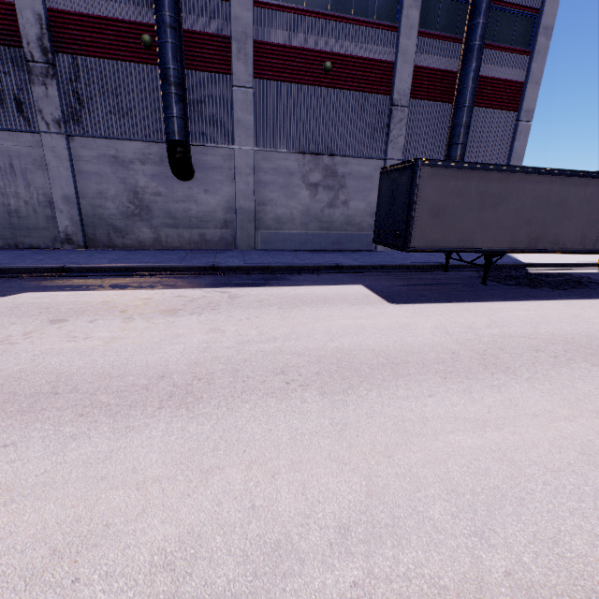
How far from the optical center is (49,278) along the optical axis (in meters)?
9.80

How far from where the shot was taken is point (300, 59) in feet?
46.3

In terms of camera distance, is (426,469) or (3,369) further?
(3,369)

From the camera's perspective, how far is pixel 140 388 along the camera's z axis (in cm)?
416

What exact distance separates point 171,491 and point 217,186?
1455cm

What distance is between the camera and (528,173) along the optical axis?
993 centimetres

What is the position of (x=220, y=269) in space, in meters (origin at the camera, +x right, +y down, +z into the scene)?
(-3.04, -1.17, 11.51)

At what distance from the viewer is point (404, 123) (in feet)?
51.8

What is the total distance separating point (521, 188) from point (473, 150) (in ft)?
29.8

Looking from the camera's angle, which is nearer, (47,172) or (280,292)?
(280,292)

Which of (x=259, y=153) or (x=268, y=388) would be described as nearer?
(x=268, y=388)

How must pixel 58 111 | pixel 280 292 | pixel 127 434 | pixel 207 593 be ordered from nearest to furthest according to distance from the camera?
pixel 207 593
pixel 127 434
pixel 280 292
pixel 58 111

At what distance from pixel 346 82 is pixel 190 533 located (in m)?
18.0

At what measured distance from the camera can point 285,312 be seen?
742cm

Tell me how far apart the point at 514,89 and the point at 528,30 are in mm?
2815

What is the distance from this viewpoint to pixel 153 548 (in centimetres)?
224

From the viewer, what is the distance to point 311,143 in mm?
15273

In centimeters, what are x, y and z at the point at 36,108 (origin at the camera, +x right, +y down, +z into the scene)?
(-1088, -790, 1237)

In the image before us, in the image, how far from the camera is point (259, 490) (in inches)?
107

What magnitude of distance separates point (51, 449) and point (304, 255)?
1266cm

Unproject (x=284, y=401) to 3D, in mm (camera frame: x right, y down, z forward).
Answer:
(-205, 1363, 3984)

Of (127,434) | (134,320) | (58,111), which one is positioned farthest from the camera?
(58,111)

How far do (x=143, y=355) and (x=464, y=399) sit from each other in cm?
505
